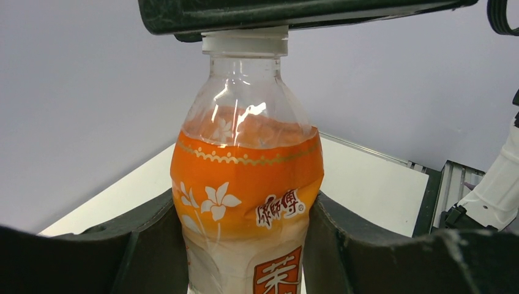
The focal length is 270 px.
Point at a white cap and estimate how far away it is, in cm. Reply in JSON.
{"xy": [258, 42], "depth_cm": 8.5}
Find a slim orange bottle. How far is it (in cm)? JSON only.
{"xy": [247, 174], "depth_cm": 8.2}
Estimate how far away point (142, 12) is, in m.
0.069
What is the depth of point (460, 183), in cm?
69.4
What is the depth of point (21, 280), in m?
0.037
